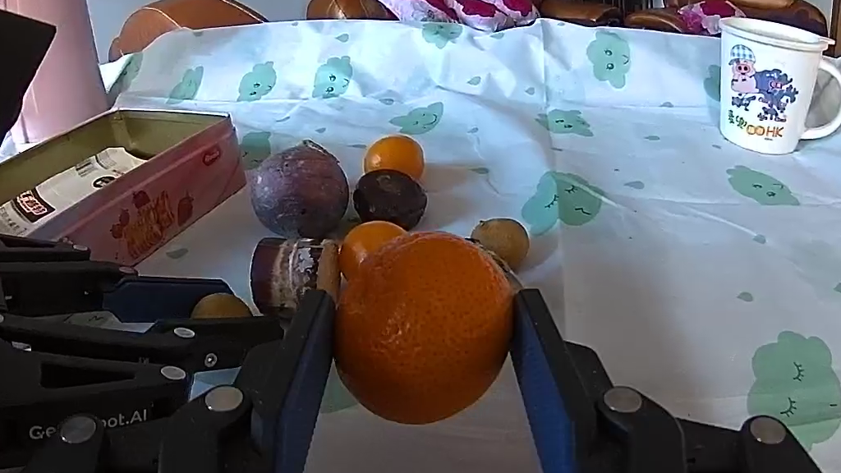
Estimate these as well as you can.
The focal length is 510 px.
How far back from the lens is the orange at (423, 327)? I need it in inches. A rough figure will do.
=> 4 in.
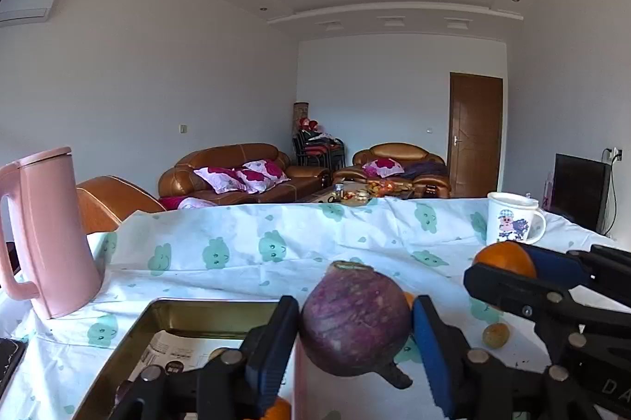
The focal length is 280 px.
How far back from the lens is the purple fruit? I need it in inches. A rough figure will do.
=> 4 in.
